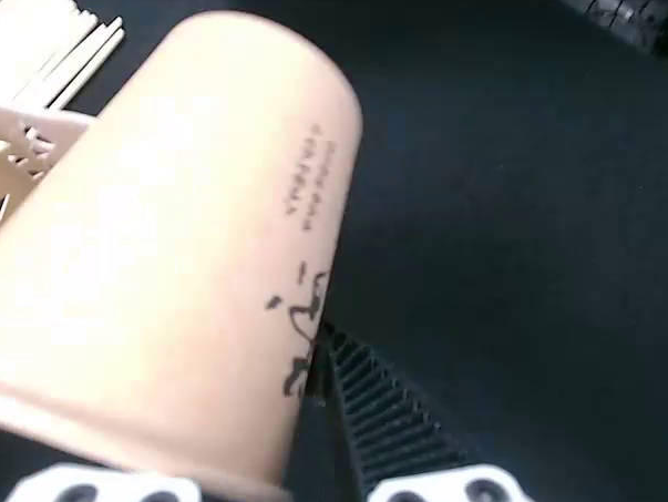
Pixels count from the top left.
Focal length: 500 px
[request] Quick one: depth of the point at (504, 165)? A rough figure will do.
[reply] 35 cm
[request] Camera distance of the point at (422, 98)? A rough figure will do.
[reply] 35 cm
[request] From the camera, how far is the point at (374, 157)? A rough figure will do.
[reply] 34 cm
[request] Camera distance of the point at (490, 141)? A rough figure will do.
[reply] 35 cm
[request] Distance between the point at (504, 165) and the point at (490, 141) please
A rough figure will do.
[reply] 2 cm
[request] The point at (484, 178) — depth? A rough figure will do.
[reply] 35 cm
